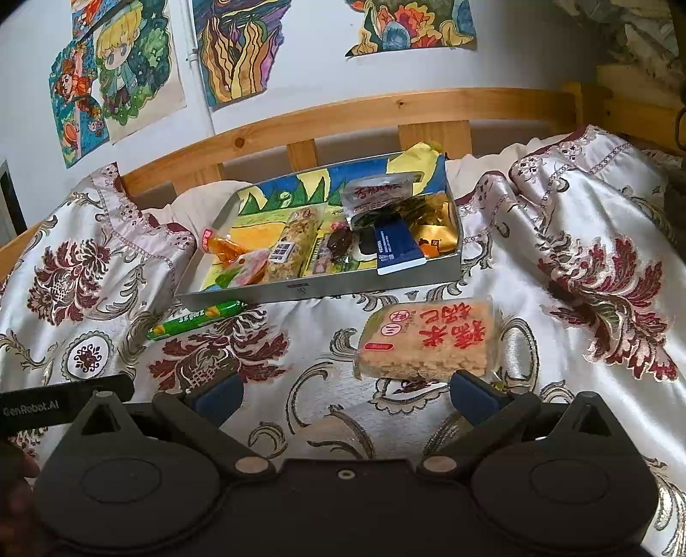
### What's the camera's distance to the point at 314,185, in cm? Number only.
49.0

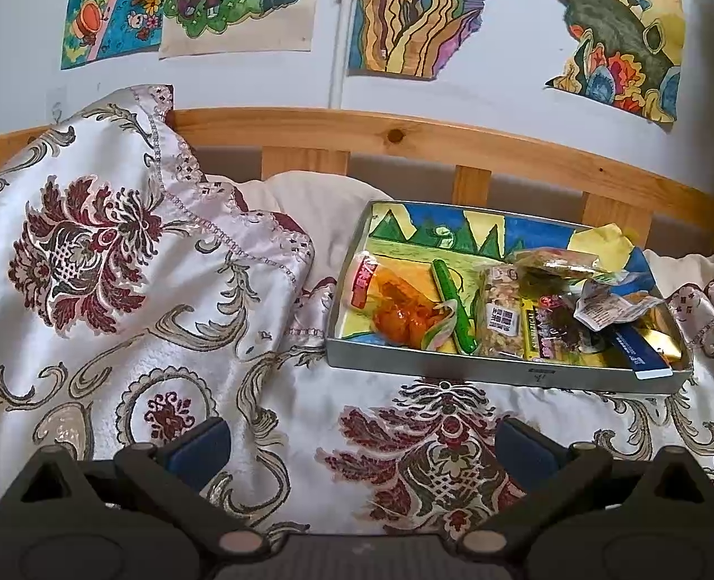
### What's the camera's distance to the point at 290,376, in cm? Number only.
32.3

